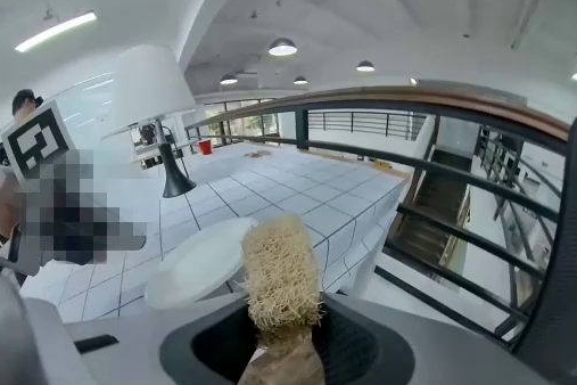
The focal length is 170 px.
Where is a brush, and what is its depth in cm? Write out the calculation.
Location: (281, 268)
Endpoints: (246, 276), (318, 269)
Span in pixels = √((318 - 246)² + (276 - 269)²) = 72 px
Real span ≈ 4.2 cm
Distance from the camera = focal length · real span / span in pixels = 170 · 4.2 / 72 = 9.9 cm
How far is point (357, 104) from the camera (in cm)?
54.6
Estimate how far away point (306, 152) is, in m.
0.670
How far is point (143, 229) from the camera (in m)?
0.271
